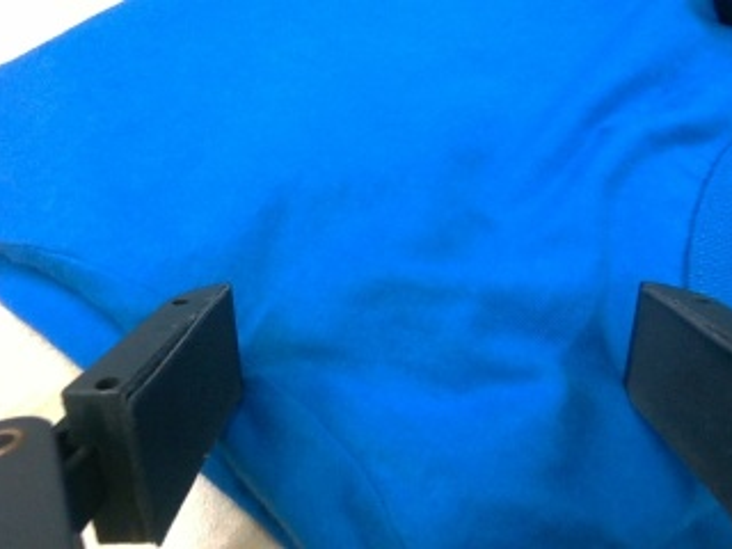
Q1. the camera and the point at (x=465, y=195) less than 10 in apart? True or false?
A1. True

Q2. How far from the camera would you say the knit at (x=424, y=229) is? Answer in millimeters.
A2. Looks like 110 mm.

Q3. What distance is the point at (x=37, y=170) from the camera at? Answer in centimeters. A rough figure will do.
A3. That's 12 cm.

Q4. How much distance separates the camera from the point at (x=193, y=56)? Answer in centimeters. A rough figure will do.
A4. It's roughly 15 cm from the lens.

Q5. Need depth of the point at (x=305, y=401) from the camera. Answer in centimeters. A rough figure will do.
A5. Approximately 9 cm.

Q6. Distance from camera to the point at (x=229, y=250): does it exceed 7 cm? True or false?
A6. True

